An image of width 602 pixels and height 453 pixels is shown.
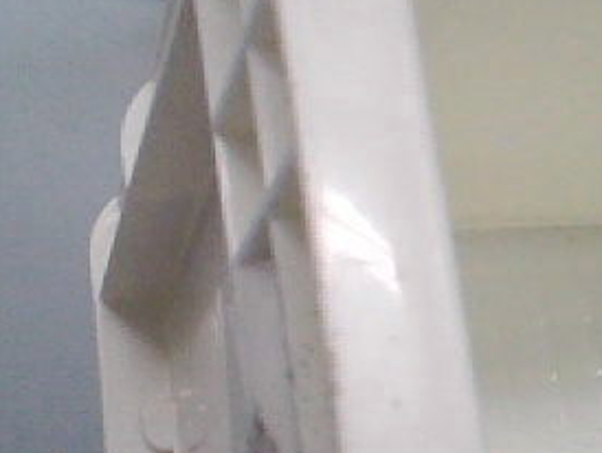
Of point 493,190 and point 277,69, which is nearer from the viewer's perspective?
point 277,69

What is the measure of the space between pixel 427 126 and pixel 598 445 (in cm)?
25.0

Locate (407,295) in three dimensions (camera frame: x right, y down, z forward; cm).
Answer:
(1.1, 0.7, 10.6)

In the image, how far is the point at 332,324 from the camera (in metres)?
0.10

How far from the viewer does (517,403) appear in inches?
13.28

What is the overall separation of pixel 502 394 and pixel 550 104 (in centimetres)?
10.0

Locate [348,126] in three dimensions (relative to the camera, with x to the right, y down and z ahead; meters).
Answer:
(0.005, -0.010, 0.113)

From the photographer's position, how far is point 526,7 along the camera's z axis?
0.798 feet

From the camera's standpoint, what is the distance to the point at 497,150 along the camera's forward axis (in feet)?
1.02

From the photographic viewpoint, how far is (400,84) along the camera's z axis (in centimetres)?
11.6

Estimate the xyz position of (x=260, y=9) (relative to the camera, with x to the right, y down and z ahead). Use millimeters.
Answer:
(-4, -25, 127)

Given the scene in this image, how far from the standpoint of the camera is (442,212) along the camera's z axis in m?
0.11

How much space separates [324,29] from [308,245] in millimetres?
25

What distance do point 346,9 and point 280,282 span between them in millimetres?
30

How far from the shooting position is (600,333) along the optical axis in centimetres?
35.3

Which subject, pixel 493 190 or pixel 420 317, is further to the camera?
pixel 493 190

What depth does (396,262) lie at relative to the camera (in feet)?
0.35

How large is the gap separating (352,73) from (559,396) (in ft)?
0.81

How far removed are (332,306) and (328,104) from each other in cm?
2.3

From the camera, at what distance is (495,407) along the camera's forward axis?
33.5 cm
